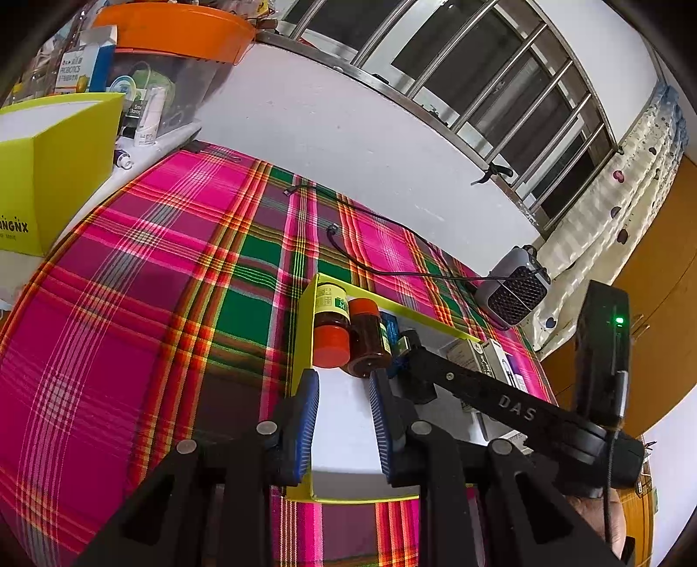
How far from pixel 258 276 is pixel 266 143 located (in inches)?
16.83

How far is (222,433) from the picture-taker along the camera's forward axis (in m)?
0.122

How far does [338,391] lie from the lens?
6.96 inches

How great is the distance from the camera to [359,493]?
0.438 feet

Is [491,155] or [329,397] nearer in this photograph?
[329,397]

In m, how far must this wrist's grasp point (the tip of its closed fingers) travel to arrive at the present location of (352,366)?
0.050

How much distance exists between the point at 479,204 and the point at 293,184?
0.551 m

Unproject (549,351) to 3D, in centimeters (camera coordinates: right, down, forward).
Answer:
(74.3, 16.5, 76.0)

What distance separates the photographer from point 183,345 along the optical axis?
14.0cm

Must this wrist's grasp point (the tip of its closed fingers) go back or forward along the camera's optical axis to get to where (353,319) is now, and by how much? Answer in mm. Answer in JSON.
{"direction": "forward", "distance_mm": 64}

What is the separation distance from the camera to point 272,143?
47.7cm

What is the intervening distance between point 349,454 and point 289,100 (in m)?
0.582

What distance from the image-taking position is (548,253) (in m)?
0.715

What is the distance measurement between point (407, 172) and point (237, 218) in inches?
18.60

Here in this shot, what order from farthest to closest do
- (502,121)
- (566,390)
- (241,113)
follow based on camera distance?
(566,390), (502,121), (241,113)

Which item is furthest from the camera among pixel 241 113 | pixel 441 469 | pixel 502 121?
pixel 502 121

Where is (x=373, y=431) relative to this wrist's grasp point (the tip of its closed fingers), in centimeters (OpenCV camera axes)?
(1.9, 5.1, 3.8)

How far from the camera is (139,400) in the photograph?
10.5 centimetres

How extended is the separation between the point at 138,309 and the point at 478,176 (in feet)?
2.449

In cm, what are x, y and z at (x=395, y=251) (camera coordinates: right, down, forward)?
(7.3, -8.1, 38.3)

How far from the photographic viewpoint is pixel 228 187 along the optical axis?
0.274m

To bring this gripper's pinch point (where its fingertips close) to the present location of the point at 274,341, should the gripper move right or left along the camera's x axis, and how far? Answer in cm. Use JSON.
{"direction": "left", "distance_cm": 4.9}

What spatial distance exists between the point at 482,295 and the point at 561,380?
36.56 inches

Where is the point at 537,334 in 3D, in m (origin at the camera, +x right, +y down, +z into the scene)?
(0.696, 0.101, 0.784)

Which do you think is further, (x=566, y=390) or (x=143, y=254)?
(x=566, y=390)

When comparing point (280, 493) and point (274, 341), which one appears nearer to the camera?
point (280, 493)

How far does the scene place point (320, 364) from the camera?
6.91 inches
